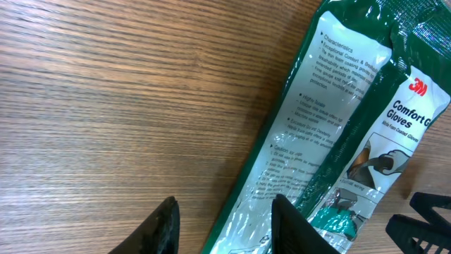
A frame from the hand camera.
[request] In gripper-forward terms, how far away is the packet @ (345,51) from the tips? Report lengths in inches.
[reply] About 2.8 inches, forward only.
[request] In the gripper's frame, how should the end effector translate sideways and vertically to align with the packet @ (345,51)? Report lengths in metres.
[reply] Go 0.072 metres to the right and 0.053 metres up.
